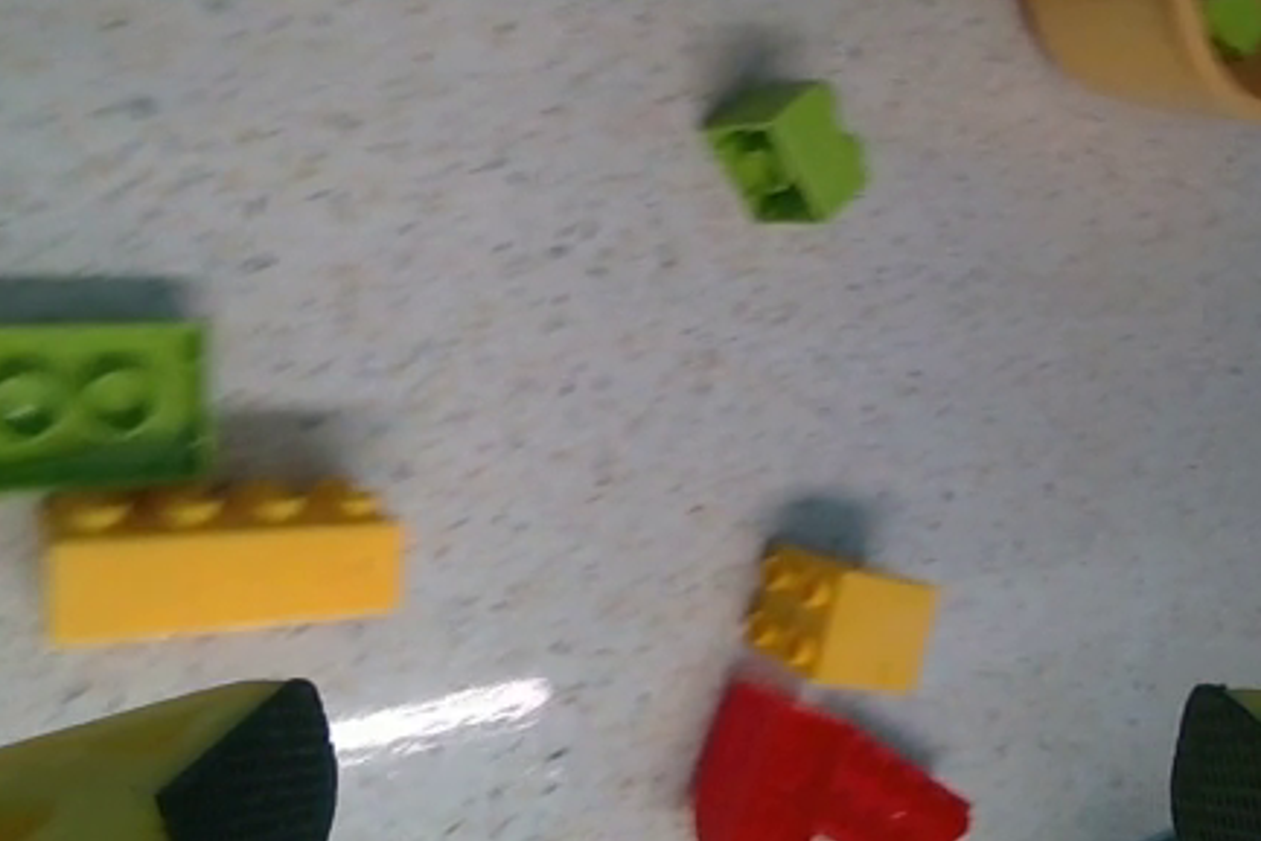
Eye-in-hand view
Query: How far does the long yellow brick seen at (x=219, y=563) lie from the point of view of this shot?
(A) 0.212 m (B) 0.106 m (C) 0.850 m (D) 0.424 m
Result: A
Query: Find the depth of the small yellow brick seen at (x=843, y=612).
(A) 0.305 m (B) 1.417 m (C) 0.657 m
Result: A
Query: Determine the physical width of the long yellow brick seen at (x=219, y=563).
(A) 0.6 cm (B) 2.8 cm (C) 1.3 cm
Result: B
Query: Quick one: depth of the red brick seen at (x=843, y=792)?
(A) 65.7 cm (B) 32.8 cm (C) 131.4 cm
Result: B
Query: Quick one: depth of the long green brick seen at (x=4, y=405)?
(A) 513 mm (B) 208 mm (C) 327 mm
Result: B
